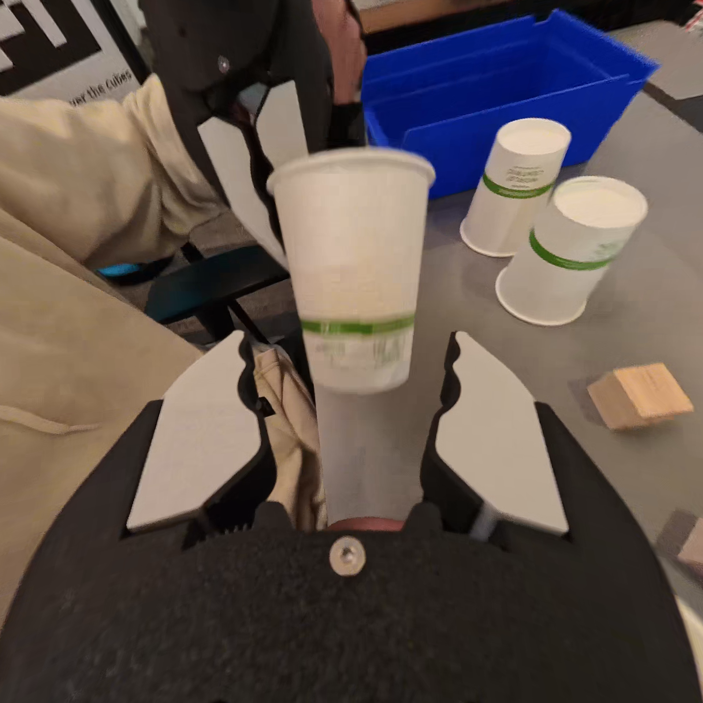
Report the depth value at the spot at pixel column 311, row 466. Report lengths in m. 0.36
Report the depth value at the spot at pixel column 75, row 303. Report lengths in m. 0.27
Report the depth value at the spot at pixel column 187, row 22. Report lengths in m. 0.13
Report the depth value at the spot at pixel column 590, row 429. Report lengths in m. 0.25
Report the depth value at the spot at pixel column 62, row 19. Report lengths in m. 0.36
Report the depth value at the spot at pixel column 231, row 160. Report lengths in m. 0.16
